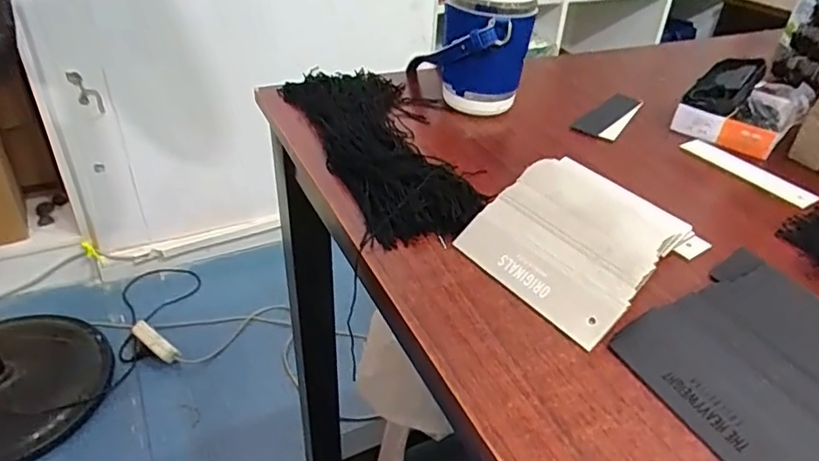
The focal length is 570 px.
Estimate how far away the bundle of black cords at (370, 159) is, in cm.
52.7
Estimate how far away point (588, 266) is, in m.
0.404
